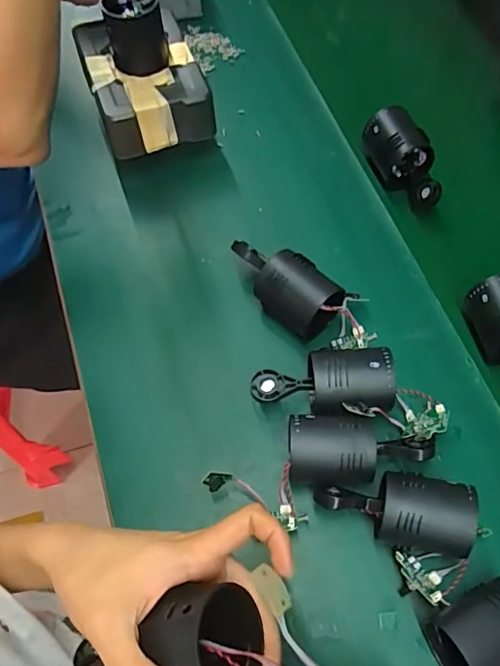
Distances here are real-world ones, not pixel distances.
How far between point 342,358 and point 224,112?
38.5 cm

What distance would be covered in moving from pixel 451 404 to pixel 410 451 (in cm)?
8.7

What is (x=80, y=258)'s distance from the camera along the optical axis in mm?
552

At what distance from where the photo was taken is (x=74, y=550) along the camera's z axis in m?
0.263

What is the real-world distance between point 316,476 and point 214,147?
1.345ft

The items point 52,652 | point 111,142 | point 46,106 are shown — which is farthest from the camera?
point 111,142

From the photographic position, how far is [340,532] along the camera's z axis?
38.5 cm

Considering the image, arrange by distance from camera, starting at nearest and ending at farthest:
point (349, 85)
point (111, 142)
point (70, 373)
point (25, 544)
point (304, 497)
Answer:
point (25, 544)
point (304, 497)
point (111, 142)
point (70, 373)
point (349, 85)

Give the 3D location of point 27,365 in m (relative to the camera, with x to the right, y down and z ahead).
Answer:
(-0.308, 0.050, 0.714)

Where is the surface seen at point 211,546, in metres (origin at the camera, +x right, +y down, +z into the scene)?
(-0.020, 0.112, 0.248)

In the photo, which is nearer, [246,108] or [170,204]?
[170,204]

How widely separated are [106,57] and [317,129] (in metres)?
0.236

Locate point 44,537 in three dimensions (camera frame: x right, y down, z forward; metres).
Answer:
(-0.117, 0.118, 0.278)

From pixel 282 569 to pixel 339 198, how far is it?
16.73 inches

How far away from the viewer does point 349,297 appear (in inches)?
18.75

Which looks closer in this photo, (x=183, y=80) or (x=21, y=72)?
(x=21, y=72)

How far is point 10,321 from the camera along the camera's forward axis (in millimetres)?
674

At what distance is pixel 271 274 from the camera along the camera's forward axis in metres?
0.451

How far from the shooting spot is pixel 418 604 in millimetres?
347

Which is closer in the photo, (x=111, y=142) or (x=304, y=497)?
(x=304, y=497)

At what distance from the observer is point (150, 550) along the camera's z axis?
250 millimetres

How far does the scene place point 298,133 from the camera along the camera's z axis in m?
0.624

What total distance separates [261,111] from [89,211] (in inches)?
9.48
